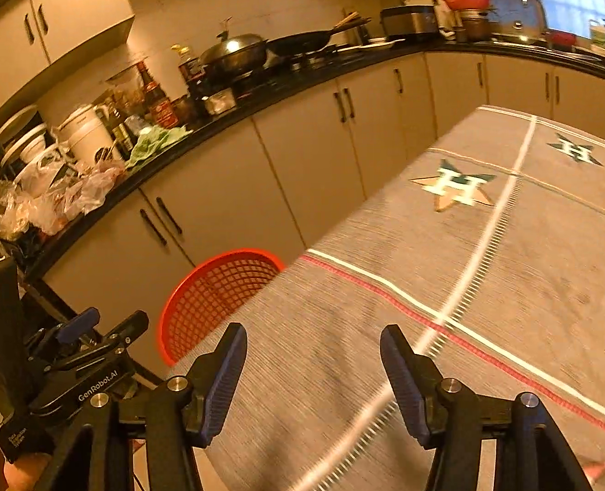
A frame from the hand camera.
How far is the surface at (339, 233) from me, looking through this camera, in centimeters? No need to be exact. 28 cm or so.
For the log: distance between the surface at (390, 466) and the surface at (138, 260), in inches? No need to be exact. I get 31 in.
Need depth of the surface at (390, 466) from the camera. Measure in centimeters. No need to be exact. Roughly 12 cm.
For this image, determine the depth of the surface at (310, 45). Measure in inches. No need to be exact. 40 in, roughly.
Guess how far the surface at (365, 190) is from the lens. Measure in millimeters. Roughly 1229 mm from the viewpoint.
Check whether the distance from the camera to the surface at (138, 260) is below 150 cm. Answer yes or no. yes
